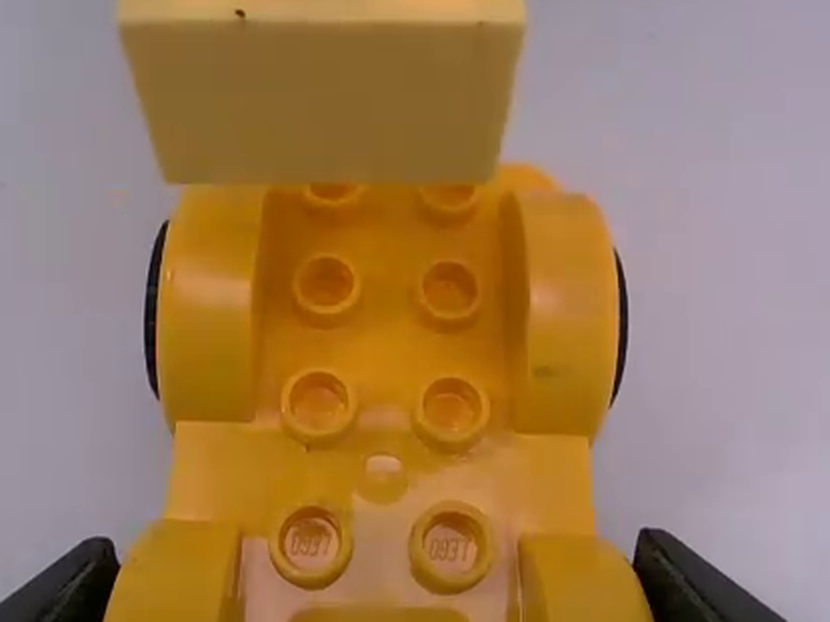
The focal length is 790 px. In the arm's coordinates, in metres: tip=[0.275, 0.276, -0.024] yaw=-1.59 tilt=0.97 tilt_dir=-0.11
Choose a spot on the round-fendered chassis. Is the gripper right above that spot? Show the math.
Round-fendered chassis: at (207, 481)
Going straight down, the gripper lands at: (378, 580)
Gap right in the image ~ -0.021 m
Gap up in the image ~ 0.010 m
Image right, in the arm's axes = (cos(yaw), sin(yaw)) = (cos(-1.59), sin(-1.59)) = (-0.019, -1.000)
Image up, in the arm's axes = (-sin(yaw), cos(yaw)) = (1.000, -0.019)
Move = gap right * image right + gap up * image up = -0.021 * (-0.019, -1.000) + 0.010 * (1.000, -0.019) = (0.010, 0.021) m
New position = tip + move = (0.275, 0.276) + (0.010, 0.021) = (0.285, 0.297) m
Length of the move = sqrt(0.010**2 + 0.021**2) = 0.023 m
Lined up (within 0.02 m)? 0.023 >= 0.02, so no
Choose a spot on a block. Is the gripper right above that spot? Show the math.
Block: at (319, 95)
Going straight down, the gripper lands at: (378, 580)
Gap right in the image ~ -0.011 m
Gap up in the image ~ 0.032 m
Image right, in the arm's axes = (cos(yaw), sin(yaw)) = (cos(-1.59), sin(-1.59)) = (-0.019, -1.000)
Image up, in the arm's axes = (-sin(yaw), cos(yaw)) = (1.000, -0.019)
Move = gap right * image right + gap up * image up = -0.011 * (-0.019, -1.000) + 0.032 * (1.000, -0.019) = (0.032, 0.010) m
New position = tip + move = (0.275, 0.276) + (0.032, 0.010) = (0.307, 0.286) m
Length of the move = sqrt(0.032**2 + 0.010**2) = 0.034 m
Lined up (within 0.02 m)? 0.034 >= 0.02, so no
